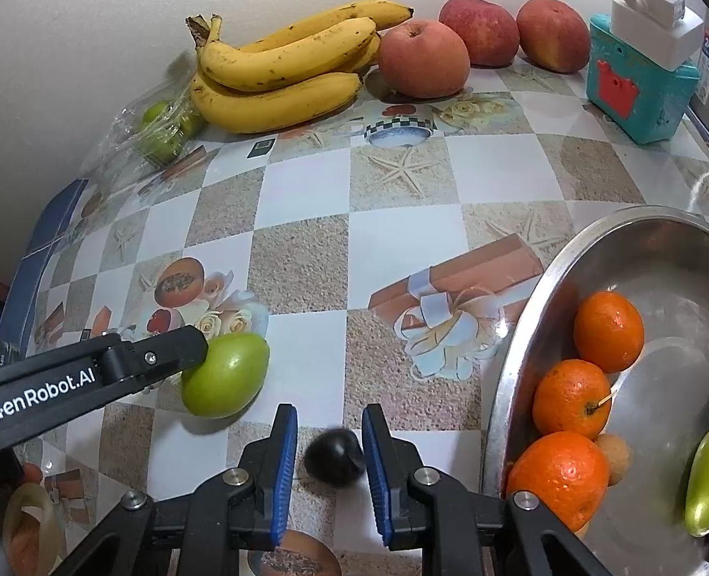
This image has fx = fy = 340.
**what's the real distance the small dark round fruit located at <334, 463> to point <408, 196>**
The actual distance between the small dark round fruit located at <334, 463> and point <408, 196> is close to 153 mm.

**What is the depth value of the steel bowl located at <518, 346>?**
From the viewpoint of this photo, the steel bowl located at <518, 346> is 116 mm away.

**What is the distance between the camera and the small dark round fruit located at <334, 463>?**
The depth of the small dark round fruit located at <334, 463> is 128 mm.

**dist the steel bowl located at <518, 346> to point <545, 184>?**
Measured point to point, the steel bowl located at <518, 346> and point <545, 184> are 120 mm apart.

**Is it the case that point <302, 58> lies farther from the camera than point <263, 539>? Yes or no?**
yes

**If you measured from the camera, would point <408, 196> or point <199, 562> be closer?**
Looking at point <408, 196> and point <199, 562>, what sits nearer the lens is point <199, 562>.

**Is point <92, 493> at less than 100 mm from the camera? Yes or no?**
no

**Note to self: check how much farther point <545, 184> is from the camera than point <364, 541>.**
From the viewpoint, point <545, 184> is farther than point <364, 541> by approximately 52 mm.

